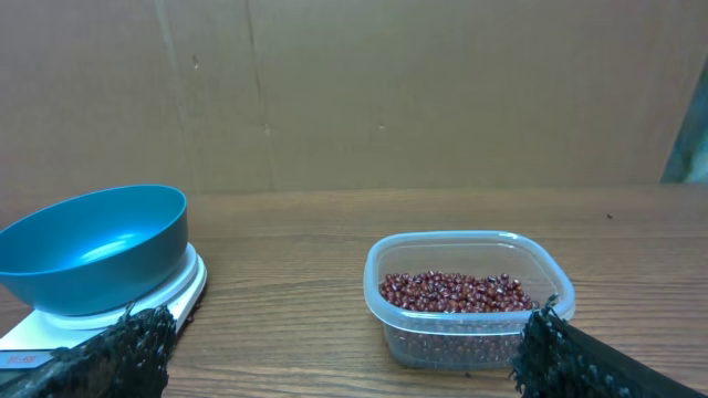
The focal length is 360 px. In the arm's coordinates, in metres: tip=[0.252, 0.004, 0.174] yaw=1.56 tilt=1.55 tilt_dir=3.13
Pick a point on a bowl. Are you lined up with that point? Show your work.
Bowl: at (94, 249)
Where the gripper would land if it went straight down: below the image
Gap right in the image: about -0.295 m
Gap up in the image: about 0.263 m
Image right, in the arm's axes = (cos(yaw), sin(yaw)) = (cos(1.56), sin(1.56)) = (0.011, 1.000)
Image up, in the arm's axes = (-sin(yaw), cos(yaw)) = (-1.000, 0.011)
Move = gap right * image right + gap up * image up = -0.295 * (0.011, 1.000) + 0.263 * (-1.000, 0.011) = (-0.266, -0.292) m
Target = tip + move = (0.252, 0.004) + (-0.266, -0.292) = (-0.014, -0.288) m
Length of the move = sqrt((-0.266)^2 + (-0.292)^2) = 0.395 m
Lined up (within 0.02 m)? 0.395 >= 0.02, so no
